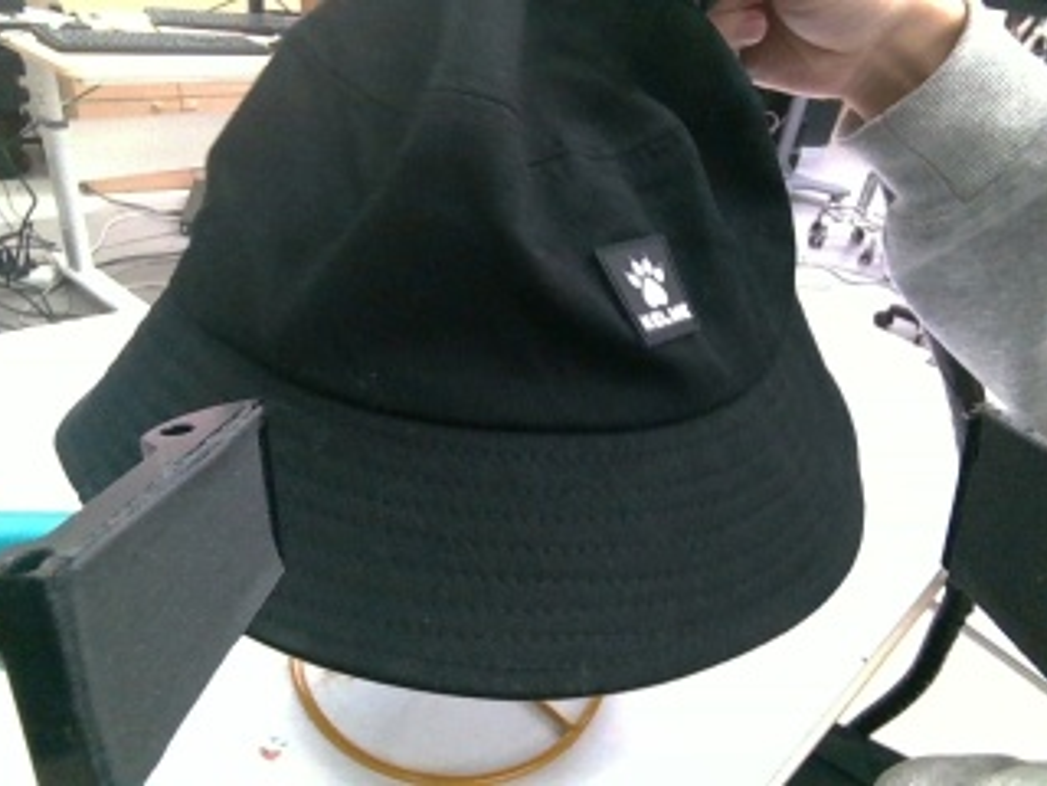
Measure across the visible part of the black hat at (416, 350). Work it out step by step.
True size ~ 21.5 cm
Edge pixels: (125, 350), (816, 350)
Size in the image = 816 - 125 = 691 px
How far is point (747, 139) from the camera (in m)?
0.226
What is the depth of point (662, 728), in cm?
33.3
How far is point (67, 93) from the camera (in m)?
1.707
